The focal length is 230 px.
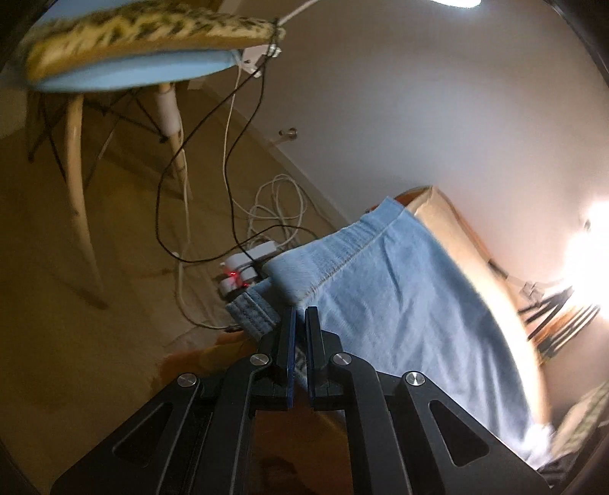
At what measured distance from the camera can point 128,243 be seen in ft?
1.350

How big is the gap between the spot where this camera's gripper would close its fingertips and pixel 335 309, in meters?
0.022

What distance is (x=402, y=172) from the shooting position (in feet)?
2.035

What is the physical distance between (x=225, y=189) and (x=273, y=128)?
1.273ft

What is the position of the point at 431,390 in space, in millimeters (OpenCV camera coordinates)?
(40, 43, 55)

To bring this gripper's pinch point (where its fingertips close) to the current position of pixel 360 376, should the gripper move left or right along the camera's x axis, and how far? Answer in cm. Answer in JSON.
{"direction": "right", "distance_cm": 1.9}

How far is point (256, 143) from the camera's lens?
87.1 cm

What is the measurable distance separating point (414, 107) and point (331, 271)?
630 millimetres

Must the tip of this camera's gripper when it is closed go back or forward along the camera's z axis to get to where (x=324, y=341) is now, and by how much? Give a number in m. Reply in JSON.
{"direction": "back", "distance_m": 0.041}

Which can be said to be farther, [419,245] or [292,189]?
[292,189]

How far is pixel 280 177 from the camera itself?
2.656 feet

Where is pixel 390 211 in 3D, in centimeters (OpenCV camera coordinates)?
(10.4, -4.8, 25.8)

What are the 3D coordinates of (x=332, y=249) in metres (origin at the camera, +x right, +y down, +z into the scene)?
(0.023, -0.001, 0.169)

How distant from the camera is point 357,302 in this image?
0.486 feet

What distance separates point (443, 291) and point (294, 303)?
182 millimetres

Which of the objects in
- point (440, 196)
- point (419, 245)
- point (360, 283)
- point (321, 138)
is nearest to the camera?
point (360, 283)

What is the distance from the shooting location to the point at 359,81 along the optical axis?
57.5cm

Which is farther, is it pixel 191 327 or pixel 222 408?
pixel 191 327

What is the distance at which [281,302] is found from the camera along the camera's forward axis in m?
0.131

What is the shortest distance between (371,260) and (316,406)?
0.132m

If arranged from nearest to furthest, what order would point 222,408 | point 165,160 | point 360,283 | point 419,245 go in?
point 222,408 → point 360,283 → point 419,245 → point 165,160

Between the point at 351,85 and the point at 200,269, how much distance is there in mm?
690

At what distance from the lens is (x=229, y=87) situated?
90.7 cm

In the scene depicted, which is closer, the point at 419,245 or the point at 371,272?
the point at 371,272

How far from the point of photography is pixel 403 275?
0.190m

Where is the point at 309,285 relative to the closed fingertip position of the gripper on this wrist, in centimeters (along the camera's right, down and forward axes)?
(0.5, -1.5, 1.0)

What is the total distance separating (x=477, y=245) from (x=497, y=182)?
0.201 meters
